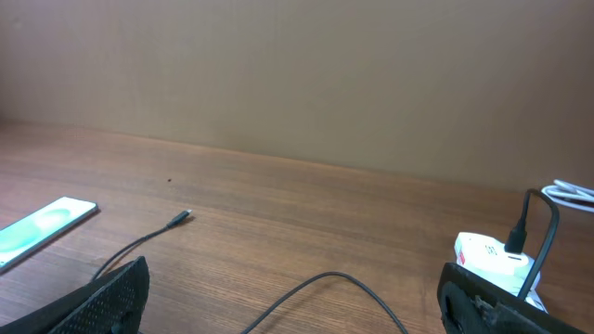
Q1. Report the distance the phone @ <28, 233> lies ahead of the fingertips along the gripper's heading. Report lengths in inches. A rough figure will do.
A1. 9 inches

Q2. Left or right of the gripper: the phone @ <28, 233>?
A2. Left

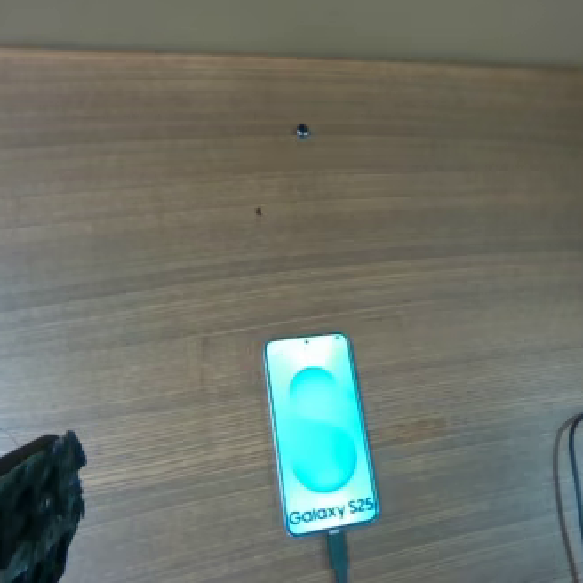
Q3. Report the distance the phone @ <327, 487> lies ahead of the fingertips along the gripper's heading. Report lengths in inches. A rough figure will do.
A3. 9 inches

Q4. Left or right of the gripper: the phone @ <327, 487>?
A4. Left

